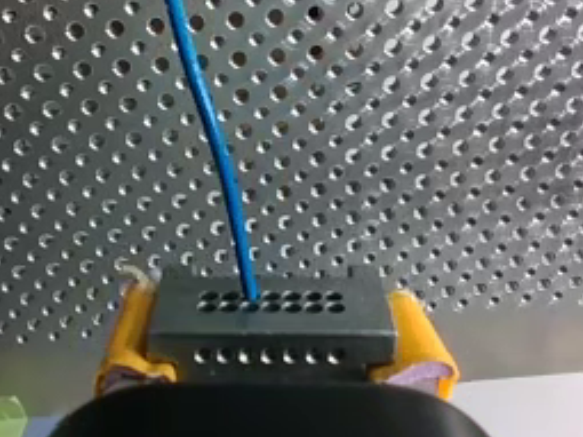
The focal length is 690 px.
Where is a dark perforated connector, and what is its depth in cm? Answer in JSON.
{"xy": [273, 305], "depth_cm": 11.8}
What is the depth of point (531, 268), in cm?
43.2
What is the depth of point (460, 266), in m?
0.425
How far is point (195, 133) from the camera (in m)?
0.374
